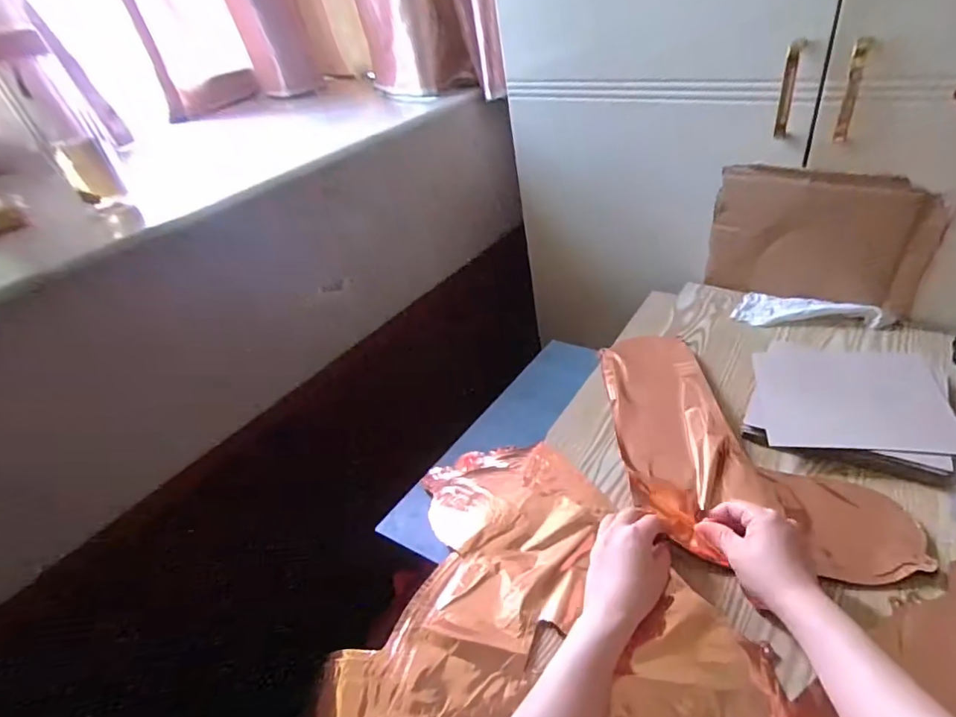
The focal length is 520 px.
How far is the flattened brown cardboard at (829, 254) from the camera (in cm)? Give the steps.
Edges: (713, 208), (936, 255)
Actual size ≈ 31.1 cm
Apparent size = √((936 − 713)² + (255 − 208)²) = 228 px
Depth = focal length × actual size / apparent size = 520 × 31.1 / 228 = 70.9 cm
